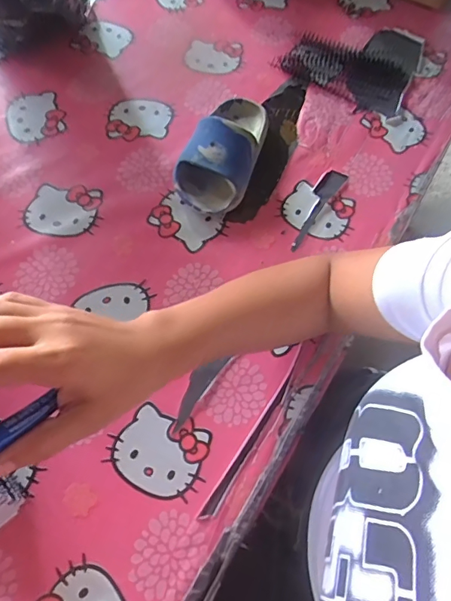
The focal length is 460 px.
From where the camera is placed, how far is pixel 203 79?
0.63 meters

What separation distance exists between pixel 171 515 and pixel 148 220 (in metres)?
0.31

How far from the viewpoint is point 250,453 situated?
0.41 meters

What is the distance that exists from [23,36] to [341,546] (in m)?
0.67

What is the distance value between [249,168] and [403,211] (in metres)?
0.19

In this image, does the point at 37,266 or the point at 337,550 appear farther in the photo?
the point at 37,266

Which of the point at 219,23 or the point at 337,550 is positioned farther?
the point at 219,23

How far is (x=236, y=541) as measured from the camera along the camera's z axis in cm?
38.5

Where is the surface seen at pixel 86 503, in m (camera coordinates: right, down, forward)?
(-0.120, 0.175, 0.393)

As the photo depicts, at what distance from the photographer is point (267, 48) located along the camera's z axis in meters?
0.66

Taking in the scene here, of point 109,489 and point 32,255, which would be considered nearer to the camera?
point 109,489

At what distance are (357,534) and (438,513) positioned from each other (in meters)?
0.05

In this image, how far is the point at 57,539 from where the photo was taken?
380mm

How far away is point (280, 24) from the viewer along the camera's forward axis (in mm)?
683

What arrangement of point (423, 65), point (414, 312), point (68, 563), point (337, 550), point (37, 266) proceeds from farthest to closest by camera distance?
1. point (423, 65)
2. point (37, 266)
3. point (68, 563)
4. point (414, 312)
5. point (337, 550)

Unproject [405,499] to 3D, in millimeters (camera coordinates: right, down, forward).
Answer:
(96, 105, 242)

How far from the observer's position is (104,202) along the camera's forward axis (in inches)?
20.89

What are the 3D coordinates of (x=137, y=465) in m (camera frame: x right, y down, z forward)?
(-0.079, 0.148, 0.409)

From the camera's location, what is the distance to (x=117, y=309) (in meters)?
0.47

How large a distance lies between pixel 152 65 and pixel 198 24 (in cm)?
12.7

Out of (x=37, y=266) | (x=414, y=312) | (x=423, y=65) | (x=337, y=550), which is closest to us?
(x=337, y=550)

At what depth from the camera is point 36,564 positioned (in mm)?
371

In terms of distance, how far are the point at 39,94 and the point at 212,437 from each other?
495mm
